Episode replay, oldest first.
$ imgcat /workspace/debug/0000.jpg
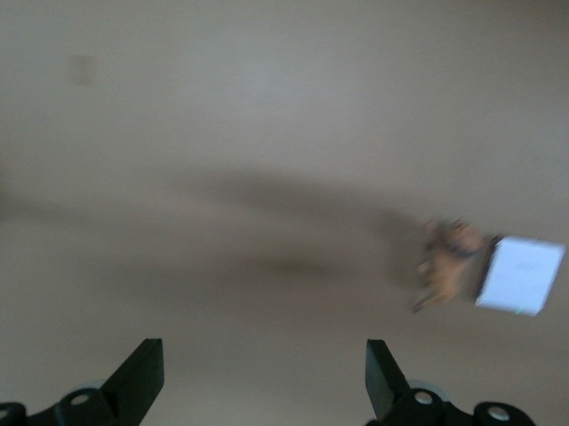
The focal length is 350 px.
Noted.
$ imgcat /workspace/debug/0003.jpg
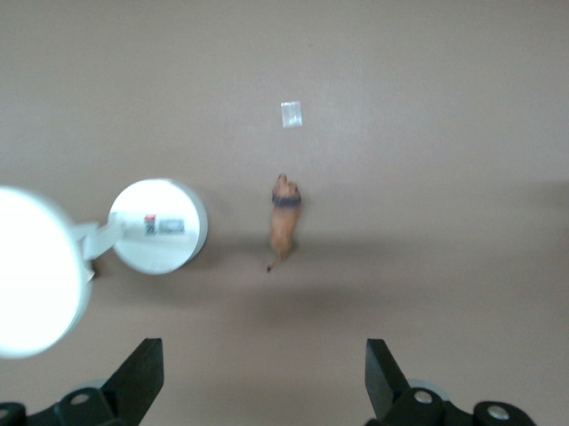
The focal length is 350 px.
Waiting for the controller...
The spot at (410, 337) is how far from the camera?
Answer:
45.6 centimetres
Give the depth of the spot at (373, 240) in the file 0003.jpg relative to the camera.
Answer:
44.4 centimetres
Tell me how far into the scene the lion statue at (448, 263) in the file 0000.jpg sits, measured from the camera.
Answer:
38.5 centimetres
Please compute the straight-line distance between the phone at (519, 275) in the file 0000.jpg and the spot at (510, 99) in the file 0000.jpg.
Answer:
20.4 centimetres
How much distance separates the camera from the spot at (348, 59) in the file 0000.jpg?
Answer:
35.3 centimetres
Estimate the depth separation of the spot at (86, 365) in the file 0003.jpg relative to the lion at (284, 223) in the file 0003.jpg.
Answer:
9.2 centimetres
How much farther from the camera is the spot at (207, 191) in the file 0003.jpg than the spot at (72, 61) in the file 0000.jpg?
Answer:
9.7 centimetres
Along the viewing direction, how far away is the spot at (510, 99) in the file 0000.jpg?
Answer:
36.0 centimetres
